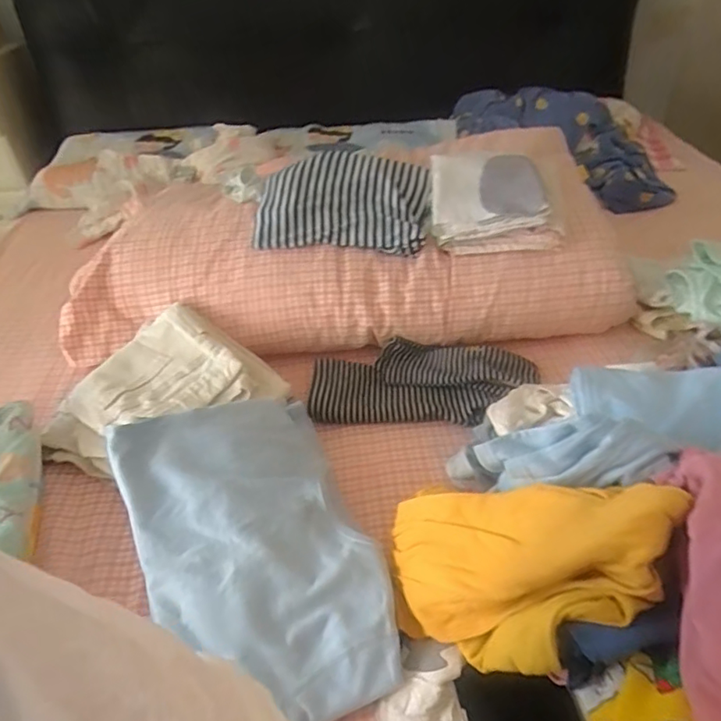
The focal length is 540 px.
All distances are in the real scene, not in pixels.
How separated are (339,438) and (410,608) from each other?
10.57 inches

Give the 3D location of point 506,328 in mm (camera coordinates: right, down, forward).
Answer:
(218, -47, 800)

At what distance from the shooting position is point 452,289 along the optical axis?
2.569ft

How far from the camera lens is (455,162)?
89.6 cm

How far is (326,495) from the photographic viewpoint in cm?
58.2

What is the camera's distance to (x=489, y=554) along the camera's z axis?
44.9cm

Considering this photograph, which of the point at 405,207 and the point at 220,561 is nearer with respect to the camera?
the point at 220,561

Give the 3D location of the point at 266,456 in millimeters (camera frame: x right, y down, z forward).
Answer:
(-104, 106, 595)

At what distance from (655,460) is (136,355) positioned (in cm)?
64.8

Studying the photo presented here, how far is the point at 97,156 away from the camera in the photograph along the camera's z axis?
127.2 centimetres

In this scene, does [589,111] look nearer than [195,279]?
No

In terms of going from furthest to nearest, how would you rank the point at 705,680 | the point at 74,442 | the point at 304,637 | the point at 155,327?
the point at 155,327
the point at 74,442
the point at 304,637
the point at 705,680

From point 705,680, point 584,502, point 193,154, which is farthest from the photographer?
point 193,154

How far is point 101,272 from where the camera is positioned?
2.645 feet

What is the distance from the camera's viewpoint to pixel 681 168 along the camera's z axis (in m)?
1.378

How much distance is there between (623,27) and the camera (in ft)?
5.741

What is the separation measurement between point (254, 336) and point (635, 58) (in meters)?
1.848

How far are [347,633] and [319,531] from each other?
0.342ft

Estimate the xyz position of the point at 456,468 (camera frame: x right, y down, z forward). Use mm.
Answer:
(104, 117, 580)

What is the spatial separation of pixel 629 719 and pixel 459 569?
0.501ft

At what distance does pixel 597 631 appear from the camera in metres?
0.370

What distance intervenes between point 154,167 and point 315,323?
74.2cm

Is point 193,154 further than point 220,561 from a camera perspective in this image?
Yes
